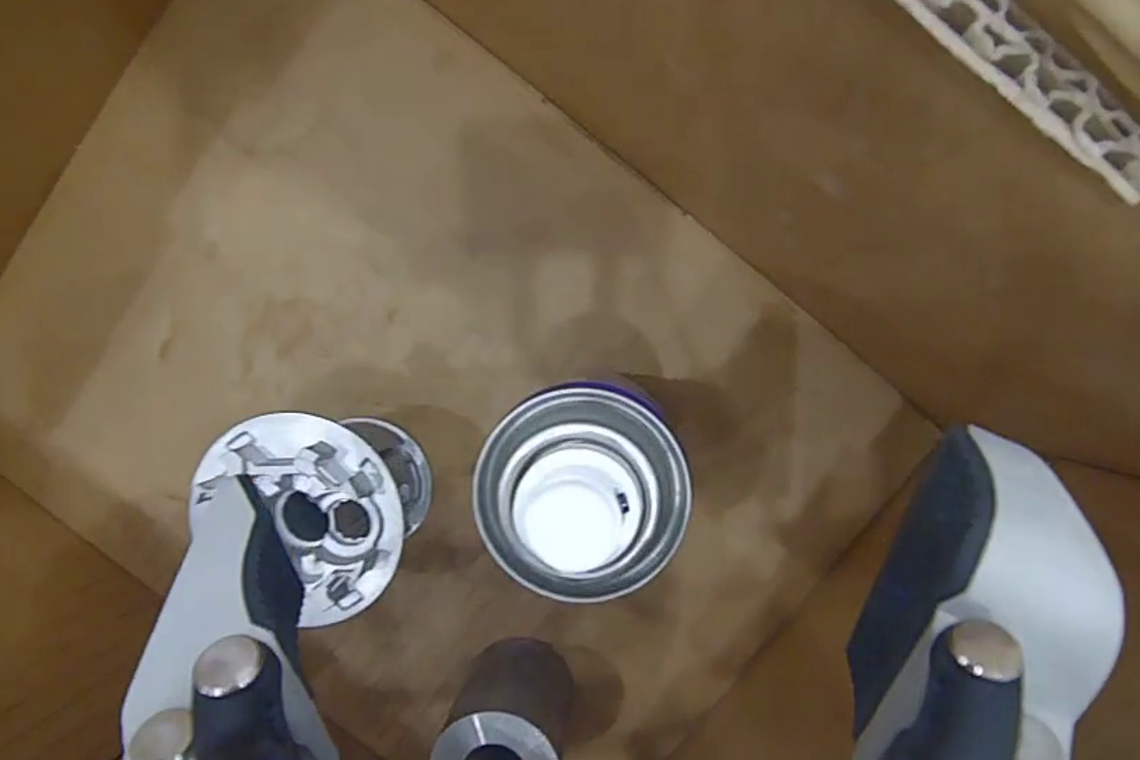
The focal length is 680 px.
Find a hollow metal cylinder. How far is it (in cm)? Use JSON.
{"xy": [495, 755], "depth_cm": 20.1}
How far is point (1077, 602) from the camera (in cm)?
7.9
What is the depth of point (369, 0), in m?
0.22
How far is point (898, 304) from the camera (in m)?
0.16
